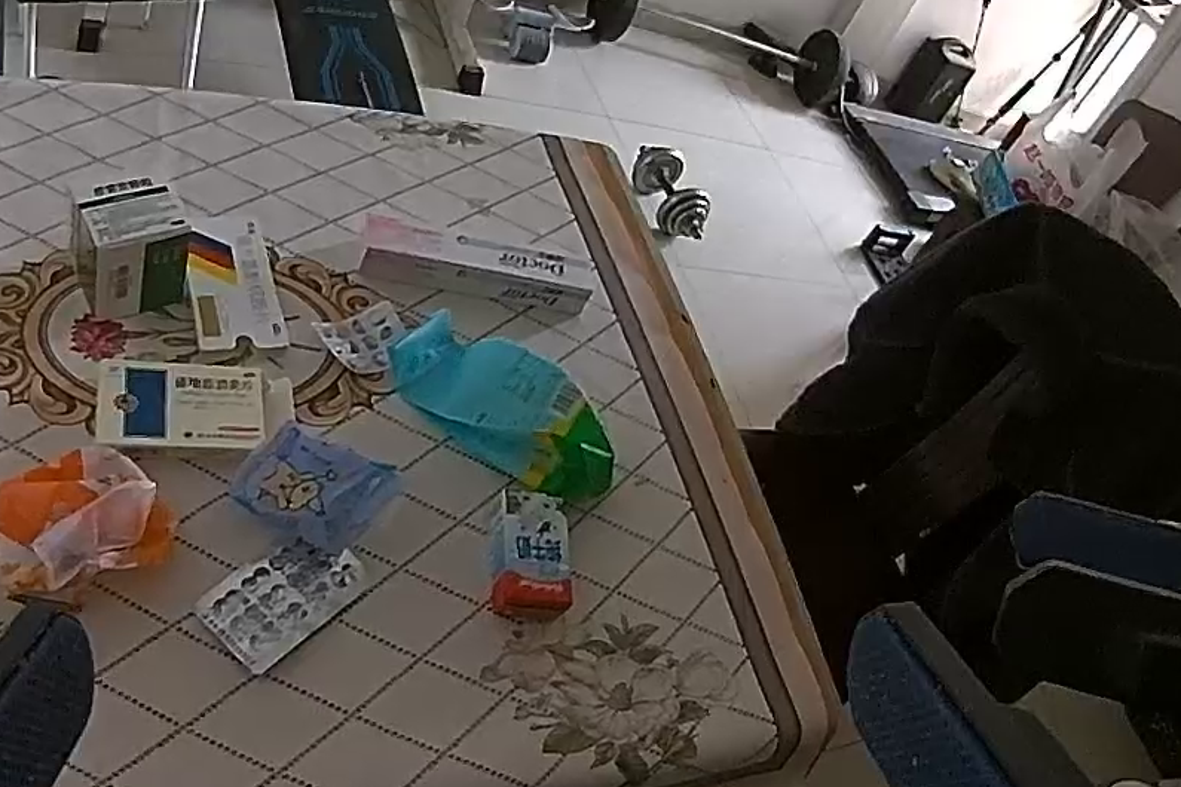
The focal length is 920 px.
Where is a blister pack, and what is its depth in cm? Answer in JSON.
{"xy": [281, 599], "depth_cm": 57.5}
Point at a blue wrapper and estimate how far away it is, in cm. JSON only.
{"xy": [311, 487], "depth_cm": 59.7}
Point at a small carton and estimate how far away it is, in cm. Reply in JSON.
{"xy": [531, 554], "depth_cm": 62.2}
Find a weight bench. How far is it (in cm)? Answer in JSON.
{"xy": [345, 20], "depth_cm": 212.0}
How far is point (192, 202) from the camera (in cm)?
77.7
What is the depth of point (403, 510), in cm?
65.5
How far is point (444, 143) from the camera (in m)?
0.954
